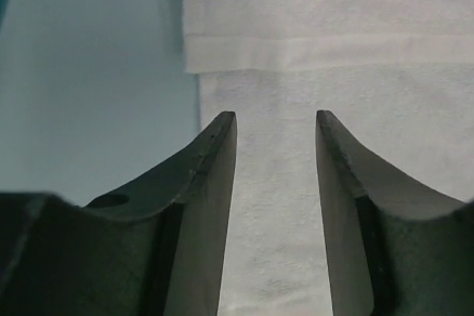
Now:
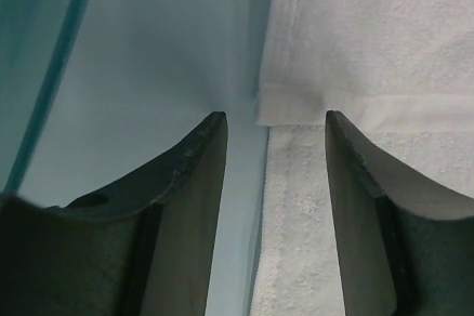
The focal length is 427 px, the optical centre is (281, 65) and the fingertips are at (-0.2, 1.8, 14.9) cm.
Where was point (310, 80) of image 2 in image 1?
[226, 31]
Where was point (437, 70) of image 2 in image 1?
[331, 15]
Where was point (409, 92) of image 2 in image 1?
[310, 35]
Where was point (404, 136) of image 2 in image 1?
[313, 74]
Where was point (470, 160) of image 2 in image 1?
[372, 91]
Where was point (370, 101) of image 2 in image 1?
[278, 44]
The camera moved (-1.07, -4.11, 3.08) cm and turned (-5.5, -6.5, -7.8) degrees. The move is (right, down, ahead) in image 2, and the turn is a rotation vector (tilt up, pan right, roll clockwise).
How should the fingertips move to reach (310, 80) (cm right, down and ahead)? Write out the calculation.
In image 1: (226, 31)
Lens distortion: small
Without the rotation = (226, 31) rotated by (5.5, 6.5, 7.8) degrees = (282, -14)
Disparity in y = -14 - 80 = -94 px
Pixels from centre = -14 - 65 = -79 px
Depth = (focal length × move down - pixels from centre × move ahead) / disparity = (427 × (-4.11) - (-79) × 3.08) / (-94) = (-1754.97 - (-243.32)) / (-94) = -1511.65 / (-94) = 16.1 cm
Right of the camera = (x - centre x) × depth / focal length = (310 - 281) × 16.1 / 427 = 1.1 cm
Down from the camera = (y - centre y) × depth / focal length = (80 - 65) × 16.1 / 427 = 0.6 cm
From the fingertips = (right, down, depth) - fingertips = (1.1, 0.6, 16.1) - (-0.2, 1.8, 14.9) = (1.3, -1.2, 1.2) cm
Is that point where the fingertips would close? no
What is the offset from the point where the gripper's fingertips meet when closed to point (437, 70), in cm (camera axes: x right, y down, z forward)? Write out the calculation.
In image 1: (331, 15)
Lens distortion: small
Without the rotation = (331, 15) rotated by (5.5, 6.5, 7.8) degrees = (392, -18)
Disparity in y = -18 - 70 = -88 px
Pixels from centre = -18 - 65 = -83 px
Depth = (focal length × move down - pixels from centre × move ahead) / disparity = (427 × (-4.11) - (-83) × 3.08) / (-88) = (-1754.97 - (-255.64)) / (-88) = -1499.33 / (-88) = 17.0 cm
Right of the camera = (x - centre x) × depth / focal length = (437 - 281) × 17.0 / 427 = 6.2 cm
Down from the camera = (y - centre y) × depth / focal length = (70 - 65) × 17.0 / 427 = 0.2 cm
From the fingertips = (right, down, depth) - fingertips = (6.2, 0.2, 17.0) - (-0.2, 1.8, 14.9) = (6.4, -1.6, 2.1) cm
Is that point where the fingertips would close? no
